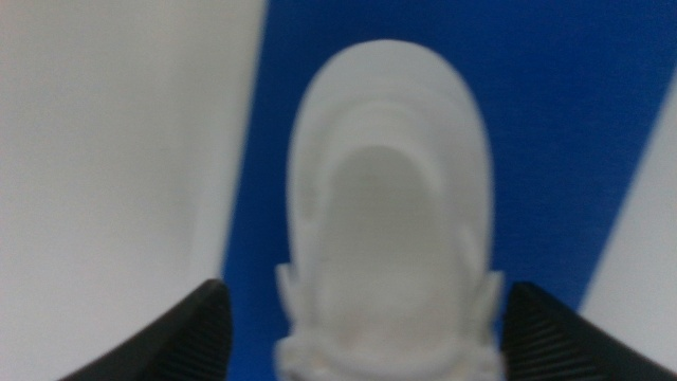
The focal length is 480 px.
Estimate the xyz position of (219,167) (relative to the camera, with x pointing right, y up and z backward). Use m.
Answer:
(-0.037, 0.007, -0.149)

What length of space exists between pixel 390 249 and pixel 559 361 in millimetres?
52

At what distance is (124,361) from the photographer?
0.260 ft

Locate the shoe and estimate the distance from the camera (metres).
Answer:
[386, 201], 0.132 metres

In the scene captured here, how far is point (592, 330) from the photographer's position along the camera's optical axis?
0.092m

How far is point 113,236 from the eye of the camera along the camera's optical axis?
15.6 centimetres

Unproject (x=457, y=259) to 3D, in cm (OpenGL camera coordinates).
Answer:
(3.5, -2.1, -14.0)

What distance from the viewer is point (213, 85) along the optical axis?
143 millimetres

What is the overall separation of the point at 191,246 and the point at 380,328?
66 millimetres

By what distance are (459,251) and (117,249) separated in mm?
109

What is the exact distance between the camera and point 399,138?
0.132 meters

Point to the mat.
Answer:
(572,126)

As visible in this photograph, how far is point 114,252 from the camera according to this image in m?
0.157

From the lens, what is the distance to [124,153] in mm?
149

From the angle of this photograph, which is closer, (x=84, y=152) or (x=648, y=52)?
(x=648, y=52)

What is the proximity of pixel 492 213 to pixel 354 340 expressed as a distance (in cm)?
5.6

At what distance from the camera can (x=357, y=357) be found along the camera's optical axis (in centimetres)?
14.1
